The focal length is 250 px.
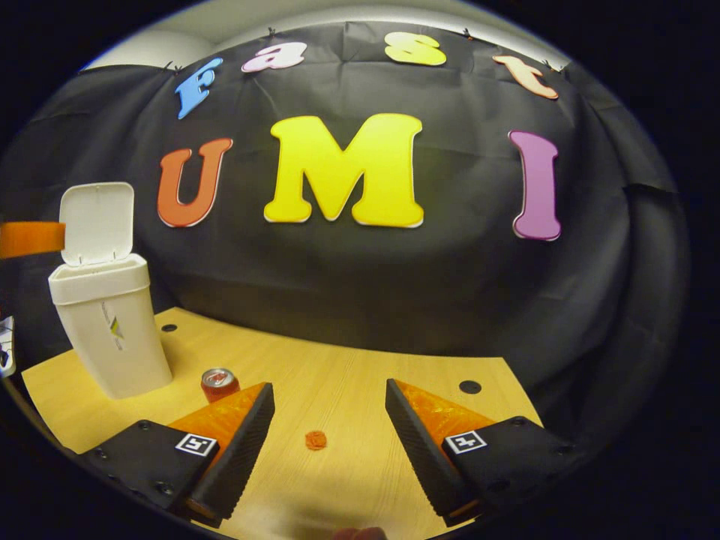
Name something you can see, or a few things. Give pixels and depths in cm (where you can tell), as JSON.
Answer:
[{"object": "desk", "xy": [375, 375], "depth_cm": 50.5}, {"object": "bin", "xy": [109, 330]}]

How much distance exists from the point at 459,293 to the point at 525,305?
195mm

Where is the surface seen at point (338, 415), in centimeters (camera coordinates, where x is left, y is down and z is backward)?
(3.0, 30.2, -36.4)

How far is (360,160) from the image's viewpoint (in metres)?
0.469

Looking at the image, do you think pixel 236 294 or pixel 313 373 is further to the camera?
pixel 236 294

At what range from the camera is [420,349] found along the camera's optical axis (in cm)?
58.8

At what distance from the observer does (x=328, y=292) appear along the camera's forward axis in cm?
55.7

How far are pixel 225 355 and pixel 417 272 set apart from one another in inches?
20.04

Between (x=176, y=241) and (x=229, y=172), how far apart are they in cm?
29.4

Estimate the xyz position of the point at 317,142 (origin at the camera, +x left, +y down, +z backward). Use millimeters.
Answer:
(87, -330, -472)

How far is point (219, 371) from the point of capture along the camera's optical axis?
0.300m

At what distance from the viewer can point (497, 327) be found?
20.81 inches

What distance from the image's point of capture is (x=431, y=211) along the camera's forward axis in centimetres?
47.0

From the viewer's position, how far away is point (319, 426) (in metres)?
0.330

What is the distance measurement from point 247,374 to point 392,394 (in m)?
0.446

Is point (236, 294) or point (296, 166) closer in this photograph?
point (296, 166)

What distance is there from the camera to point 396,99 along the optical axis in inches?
17.34
